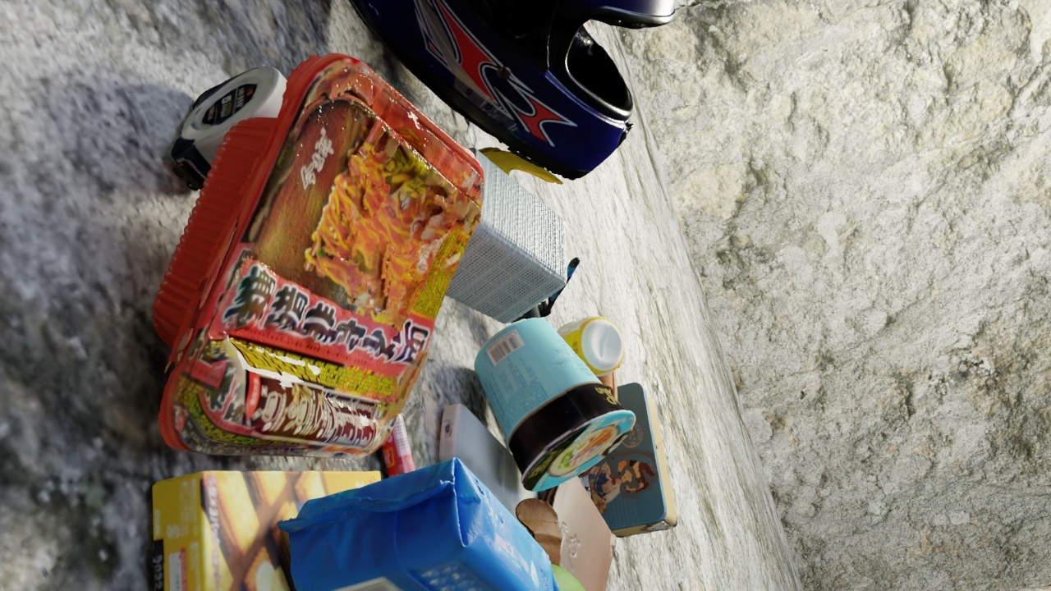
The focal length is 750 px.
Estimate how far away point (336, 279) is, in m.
0.346
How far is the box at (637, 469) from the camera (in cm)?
90.4
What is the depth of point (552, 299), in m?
0.788
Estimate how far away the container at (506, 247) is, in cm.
61.8
